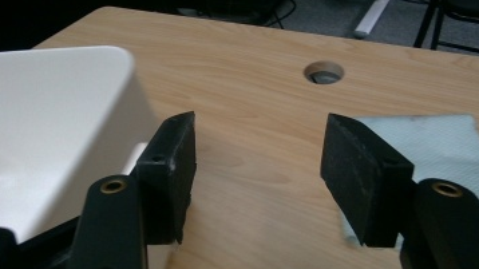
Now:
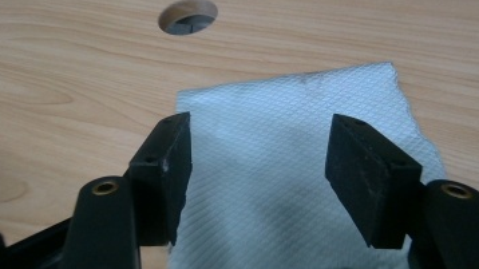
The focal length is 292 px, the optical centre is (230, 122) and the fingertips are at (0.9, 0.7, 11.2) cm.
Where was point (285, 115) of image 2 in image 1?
[401, 138]
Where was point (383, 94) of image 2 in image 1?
[465, 132]
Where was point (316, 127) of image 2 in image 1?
[420, 147]
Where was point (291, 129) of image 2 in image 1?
[404, 146]
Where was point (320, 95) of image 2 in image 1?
[424, 129]
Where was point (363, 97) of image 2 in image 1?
[452, 132]
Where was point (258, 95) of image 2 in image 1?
[384, 125]
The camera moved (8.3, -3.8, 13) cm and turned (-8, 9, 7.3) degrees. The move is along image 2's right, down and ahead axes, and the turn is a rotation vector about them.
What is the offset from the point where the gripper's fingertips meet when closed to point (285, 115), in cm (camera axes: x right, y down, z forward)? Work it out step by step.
Same point in image 1: (401, 138)
Lens distortion: small
Corrected for the turn = (401, 138) rotated by (8, -9, -7.3) degrees = (343, 80)
Disparity in x = 343 − 285 = 58 px
Pixels from centre = 343 − 230 = 113 px
Depth = (focal length × move right − pixels from centre × move ahead) ÷ disparity = (292 × 8.3 − 113 × 13) ÷ 58 = (2423.6 − 1469) ÷ 58 = 954.6 ÷ 58 = 16.5 cm
Right of the camera = (x − centre x) × depth ÷ focal length = (285 − 230) × 16.5 ÷ 292 = 3.1 cm
Down from the camera = (y − centre y) × depth ÷ focal length = (115 − 122) × 16.5 ÷ 292 = -0.4 cm
Offset = (right, down, depth) − fingertips = (3.1, -0.4, 16.5) − (0.9, 0.7, 11.2) = (2.2, -1.1, 5.3) cm
Would the fingertips close on that exact spot? no
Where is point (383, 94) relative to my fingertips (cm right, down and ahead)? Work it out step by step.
Same point in image 1: (465, 132)
Lens distortion: small
Corrected for the turn = (465, 132) rotated by (8, -9, -7.3) degrees = (397, 68)
Disparity in y = 68 − 94 = -26 px
Pixels from centre = 68 − 122 = -54 px
Depth = (focal length × move down − pixels from centre × move ahead) ÷ disparity = (292 × (-3.8) − (-54) × 13) ÷ (-26) = (-1109.6 − (-702)) ÷ (-26) = -407.6 ÷ (-26) = 15.7 cm
Right of the camera = (x − centre x) × depth ÷ focal length = (383 − 230) × 15.7 ÷ 292 = 8.2 cm
Down from the camera = (y − centre y) × depth ÷ focal length = (94 − 122) × 15.7 ÷ 292 = -1.5 cm
Offset = (right, down, depth) − fingertips = (8.2, -1.5, 15.7) − (0.9, 0.7, 11.2) = (7.3, -2.2, 4.5) cm
Would the fingertips close on that exact spot? no
